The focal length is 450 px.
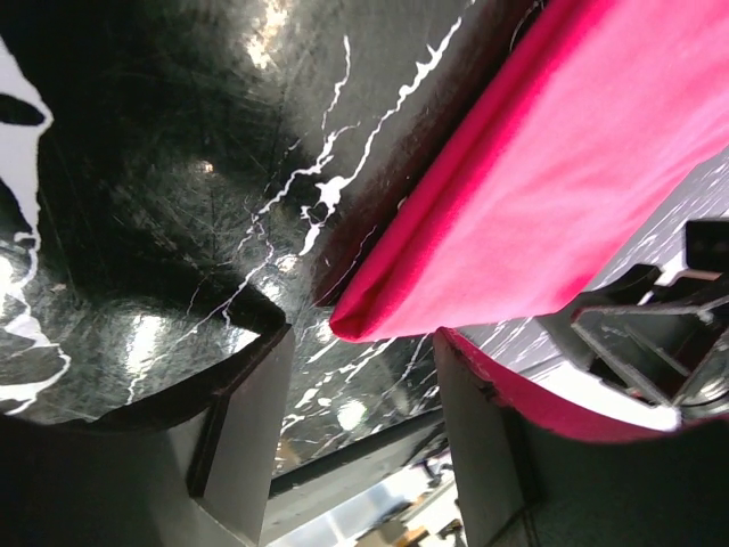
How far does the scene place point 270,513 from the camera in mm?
324

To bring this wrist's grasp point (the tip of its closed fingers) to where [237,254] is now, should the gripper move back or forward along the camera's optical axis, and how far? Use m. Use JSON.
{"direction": "back", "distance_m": 0.038}

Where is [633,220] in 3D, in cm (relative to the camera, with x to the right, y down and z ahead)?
(15.3, -3.3, 25.2)

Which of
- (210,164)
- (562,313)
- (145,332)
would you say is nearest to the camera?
(210,164)

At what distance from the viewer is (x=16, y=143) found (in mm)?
66

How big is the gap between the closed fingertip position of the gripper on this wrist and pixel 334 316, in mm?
11

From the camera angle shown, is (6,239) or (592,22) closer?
(6,239)

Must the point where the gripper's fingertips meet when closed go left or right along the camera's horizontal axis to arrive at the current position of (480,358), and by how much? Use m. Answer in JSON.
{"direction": "right", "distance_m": 0.030}

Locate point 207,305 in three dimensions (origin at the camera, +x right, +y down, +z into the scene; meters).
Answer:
(-0.042, 0.008, 0.119)

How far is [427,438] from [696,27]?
0.42 metres

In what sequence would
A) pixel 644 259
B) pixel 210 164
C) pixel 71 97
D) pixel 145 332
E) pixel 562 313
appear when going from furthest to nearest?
1. pixel 644 259
2. pixel 562 313
3. pixel 145 332
4. pixel 210 164
5. pixel 71 97

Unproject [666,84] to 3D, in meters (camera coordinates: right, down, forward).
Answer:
(0.104, -0.067, 0.152)

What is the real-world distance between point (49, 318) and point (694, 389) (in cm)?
34.6

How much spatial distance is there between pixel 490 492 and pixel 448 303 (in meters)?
0.10

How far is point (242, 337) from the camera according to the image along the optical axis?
13.9 centimetres

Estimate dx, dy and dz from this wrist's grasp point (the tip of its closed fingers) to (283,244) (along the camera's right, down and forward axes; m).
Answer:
(-0.020, -0.028, -0.031)

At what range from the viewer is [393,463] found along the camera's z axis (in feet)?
1.54

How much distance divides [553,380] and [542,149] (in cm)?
73.6

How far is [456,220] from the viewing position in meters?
0.13

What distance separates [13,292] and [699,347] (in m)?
0.35

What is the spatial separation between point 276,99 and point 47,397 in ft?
0.30

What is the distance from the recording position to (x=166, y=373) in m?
0.13

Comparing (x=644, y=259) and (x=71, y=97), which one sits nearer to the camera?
(x=71, y=97)

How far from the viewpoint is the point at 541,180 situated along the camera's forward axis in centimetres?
15.4

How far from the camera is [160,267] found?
10.0 centimetres

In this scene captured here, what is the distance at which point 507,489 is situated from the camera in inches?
2.96

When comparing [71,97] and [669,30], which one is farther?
[669,30]
